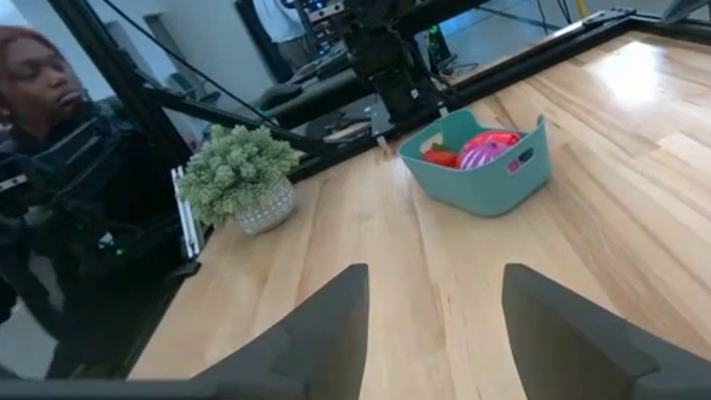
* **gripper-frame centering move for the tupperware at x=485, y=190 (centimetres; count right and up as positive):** [+6.5, -7.8]
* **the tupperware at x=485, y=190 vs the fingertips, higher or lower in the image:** higher
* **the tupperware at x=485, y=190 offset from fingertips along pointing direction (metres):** 0.286
